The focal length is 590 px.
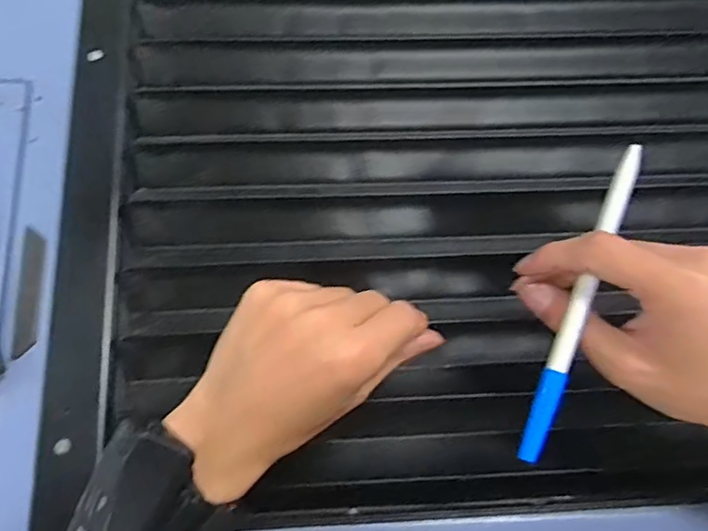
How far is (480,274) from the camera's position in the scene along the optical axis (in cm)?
39.7

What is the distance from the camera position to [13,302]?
1.139 ft

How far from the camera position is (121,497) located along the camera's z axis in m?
0.235

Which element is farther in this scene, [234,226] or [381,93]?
[381,93]

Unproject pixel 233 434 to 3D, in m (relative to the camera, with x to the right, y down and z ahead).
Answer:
(-0.057, 0.080, 0.273)

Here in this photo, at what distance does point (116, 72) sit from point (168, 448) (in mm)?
301

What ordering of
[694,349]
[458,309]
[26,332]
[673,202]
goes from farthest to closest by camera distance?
[673,202] → [458,309] → [26,332] → [694,349]

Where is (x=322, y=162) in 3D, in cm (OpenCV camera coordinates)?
(-2.4, -7.4, 42.9)

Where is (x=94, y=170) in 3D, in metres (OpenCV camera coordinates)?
(-0.177, -0.065, 0.392)

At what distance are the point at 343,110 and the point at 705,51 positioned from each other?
0.949 ft

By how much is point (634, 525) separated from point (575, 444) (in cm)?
5.7

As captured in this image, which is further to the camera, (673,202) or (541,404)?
(673,202)

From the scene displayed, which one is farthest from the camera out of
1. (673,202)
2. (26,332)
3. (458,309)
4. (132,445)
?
(673,202)

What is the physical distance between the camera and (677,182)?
17.84 inches

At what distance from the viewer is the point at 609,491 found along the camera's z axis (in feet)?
1.168

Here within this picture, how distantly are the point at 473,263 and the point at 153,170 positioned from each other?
0.226 meters

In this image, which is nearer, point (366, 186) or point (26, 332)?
point (26, 332)

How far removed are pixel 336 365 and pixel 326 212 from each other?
0.594 feet

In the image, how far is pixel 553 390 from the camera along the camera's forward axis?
12.04 inches

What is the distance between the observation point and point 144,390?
356 mm

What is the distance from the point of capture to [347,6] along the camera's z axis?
48.5cm

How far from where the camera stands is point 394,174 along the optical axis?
1.435 feet

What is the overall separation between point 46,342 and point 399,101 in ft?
0.980
